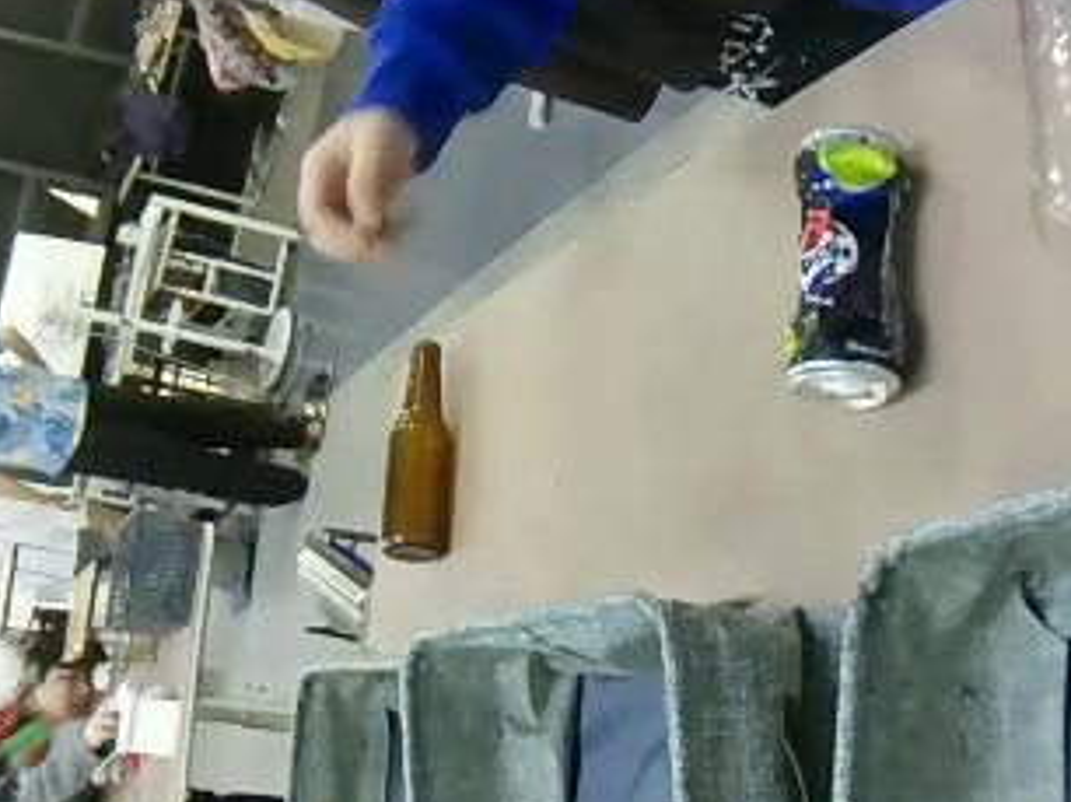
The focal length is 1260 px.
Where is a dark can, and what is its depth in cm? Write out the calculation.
Pixel: (848, 327)
Opposite edges: (801, 268), (899, 270)
Size in pixels = sqrt((899 - 801)^2 + (270 - 268)^2) = 98 px
True size: about 4.6 cm
Depth = focal length * true size / size in pixels = 1260 * 4.6 / 98 = 59.1 cm
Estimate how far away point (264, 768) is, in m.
3.680
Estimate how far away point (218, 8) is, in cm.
248.2
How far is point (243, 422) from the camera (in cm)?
462.0
